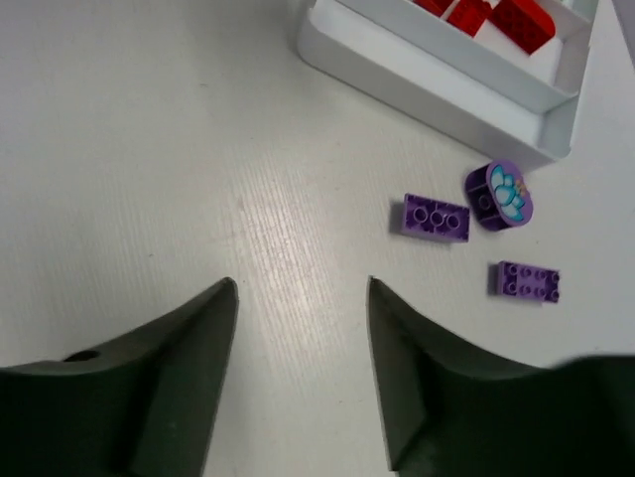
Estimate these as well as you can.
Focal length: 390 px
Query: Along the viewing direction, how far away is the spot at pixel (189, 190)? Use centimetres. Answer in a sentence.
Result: From where the picture was taken, the spot at pixel (189, 190) is about 30.3 centimetres away.
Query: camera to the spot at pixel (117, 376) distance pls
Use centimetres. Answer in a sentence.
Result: Seen from the camera, the spot at pixel (117, 376) lies at a depth of 6.2 centimetres.
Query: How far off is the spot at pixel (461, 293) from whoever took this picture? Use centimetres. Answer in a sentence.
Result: The estimated depth of the spot at pixel (461, 293) from the camera is 35.5 centimetres.
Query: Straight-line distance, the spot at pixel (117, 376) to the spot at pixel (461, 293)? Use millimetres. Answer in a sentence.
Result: The spot at pixel (117, 376) and the spot at pixel (461, 293) sit about 336 millimetres from each other.
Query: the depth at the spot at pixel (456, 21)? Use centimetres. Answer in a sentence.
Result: In camera coordinates, the spot at pixel (456, 21) has a depth of 36.2 centimetres.
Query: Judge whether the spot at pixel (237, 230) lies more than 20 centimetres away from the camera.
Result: yep
